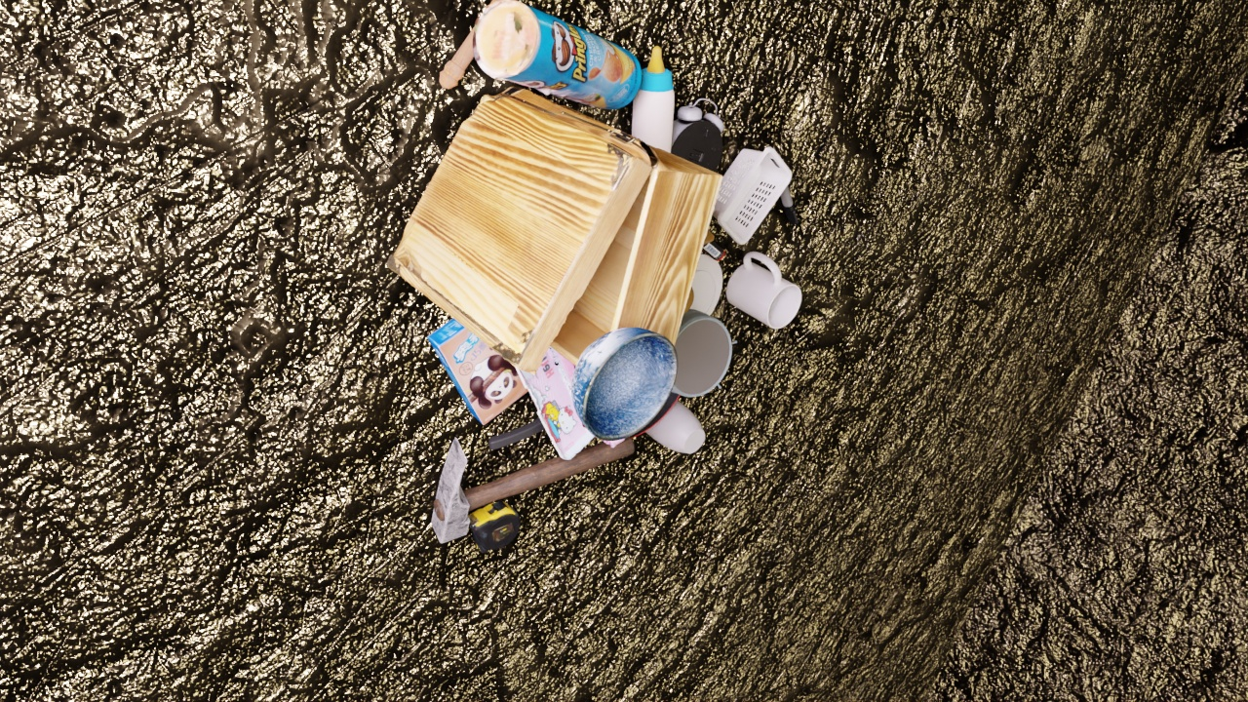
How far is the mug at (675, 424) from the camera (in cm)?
141.1
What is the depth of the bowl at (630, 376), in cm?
85.5
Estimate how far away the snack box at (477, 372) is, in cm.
113.2
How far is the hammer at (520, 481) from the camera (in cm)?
120.3
